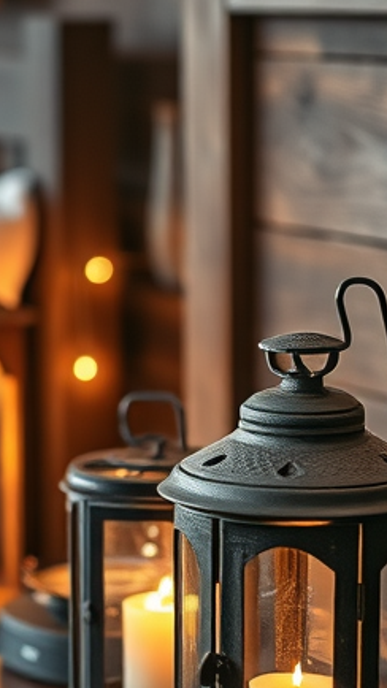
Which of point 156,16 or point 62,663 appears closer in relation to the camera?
point 62,663

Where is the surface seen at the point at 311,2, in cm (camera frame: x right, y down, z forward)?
(11, -31, 171)

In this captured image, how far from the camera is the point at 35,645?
168 cm

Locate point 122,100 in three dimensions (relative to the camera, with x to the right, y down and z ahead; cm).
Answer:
(-9, -31, 243)

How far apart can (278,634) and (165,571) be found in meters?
0.25

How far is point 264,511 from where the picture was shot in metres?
1.21

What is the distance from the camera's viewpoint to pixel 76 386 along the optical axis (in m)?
2.38

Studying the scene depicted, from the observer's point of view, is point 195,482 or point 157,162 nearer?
point 195,482

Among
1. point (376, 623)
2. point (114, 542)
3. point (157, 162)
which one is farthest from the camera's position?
point (157, 162)

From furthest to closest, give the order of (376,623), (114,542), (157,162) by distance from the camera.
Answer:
1. (157,162)
2. (114,542)
3. (376,623)

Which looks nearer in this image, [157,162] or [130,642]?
[130,642]

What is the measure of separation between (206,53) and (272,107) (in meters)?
0.10

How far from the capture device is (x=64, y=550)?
2.42 meters

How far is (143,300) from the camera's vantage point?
239 centimetres

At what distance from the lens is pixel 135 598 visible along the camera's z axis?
1484mm

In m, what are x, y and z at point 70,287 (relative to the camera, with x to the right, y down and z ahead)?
(-0.15, -0.07, 2.38)

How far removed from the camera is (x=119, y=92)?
2.43 m

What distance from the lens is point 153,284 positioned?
238 centimetres

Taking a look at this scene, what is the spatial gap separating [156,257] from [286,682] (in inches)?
41.0

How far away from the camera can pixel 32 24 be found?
2.33m

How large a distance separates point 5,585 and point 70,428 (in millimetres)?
227

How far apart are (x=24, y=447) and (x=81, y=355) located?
0.13m

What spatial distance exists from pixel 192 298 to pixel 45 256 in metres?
0.50
